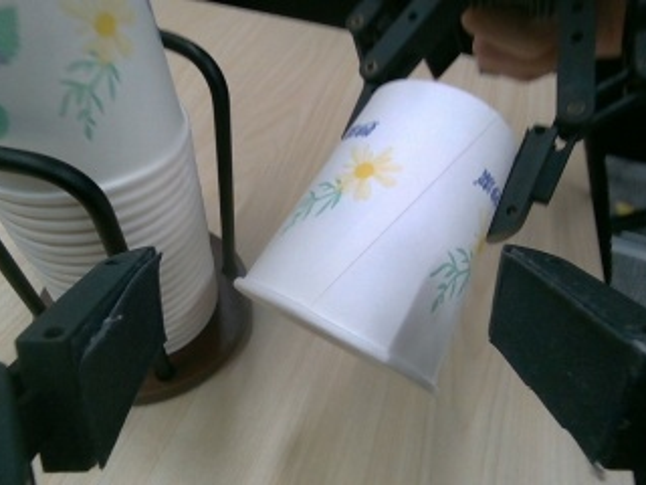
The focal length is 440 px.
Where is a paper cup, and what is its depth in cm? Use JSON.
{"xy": [364, 265], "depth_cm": 11.0}
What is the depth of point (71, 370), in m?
0.06
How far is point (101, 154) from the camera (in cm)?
12.4
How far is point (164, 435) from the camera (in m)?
0.19
